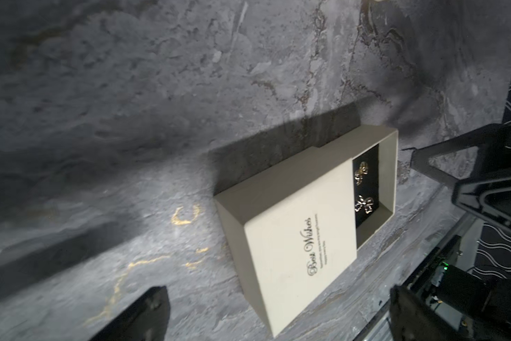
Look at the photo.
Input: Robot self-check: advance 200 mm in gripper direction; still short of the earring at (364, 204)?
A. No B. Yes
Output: A. No
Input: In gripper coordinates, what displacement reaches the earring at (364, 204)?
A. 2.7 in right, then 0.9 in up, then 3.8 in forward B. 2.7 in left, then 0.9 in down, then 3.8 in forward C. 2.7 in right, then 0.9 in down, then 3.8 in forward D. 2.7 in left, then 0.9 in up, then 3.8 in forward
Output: C. 2.7 in right, then 0.9 in down, then 3.8 in forward
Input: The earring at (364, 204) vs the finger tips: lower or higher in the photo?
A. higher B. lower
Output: A. higher
